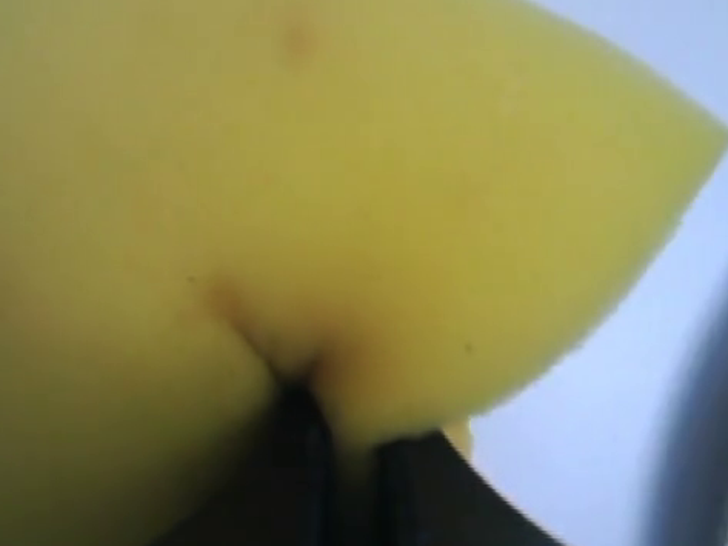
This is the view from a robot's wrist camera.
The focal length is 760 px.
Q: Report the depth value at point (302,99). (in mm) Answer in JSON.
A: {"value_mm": 129}
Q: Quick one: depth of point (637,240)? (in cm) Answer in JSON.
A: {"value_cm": 15.5}
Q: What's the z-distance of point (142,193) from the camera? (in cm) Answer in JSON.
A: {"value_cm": 12.5}
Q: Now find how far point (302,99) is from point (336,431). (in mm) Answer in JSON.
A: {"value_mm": 59}
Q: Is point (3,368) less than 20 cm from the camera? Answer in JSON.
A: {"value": true}
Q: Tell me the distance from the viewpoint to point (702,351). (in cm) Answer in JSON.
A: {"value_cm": 16.0}
